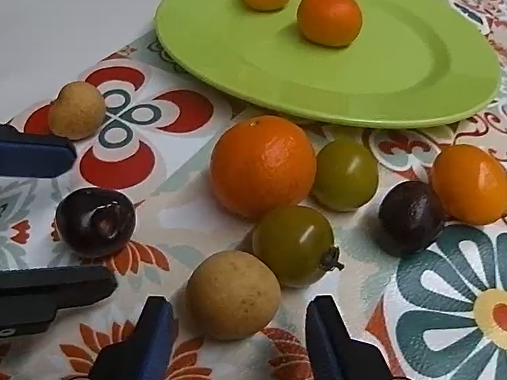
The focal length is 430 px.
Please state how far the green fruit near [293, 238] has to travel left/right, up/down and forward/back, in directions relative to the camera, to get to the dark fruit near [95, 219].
65 mm left, 5 mm up, 5 mm forward.
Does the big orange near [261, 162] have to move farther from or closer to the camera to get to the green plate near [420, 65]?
Farther.
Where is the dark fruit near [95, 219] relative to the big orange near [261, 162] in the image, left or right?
Left.
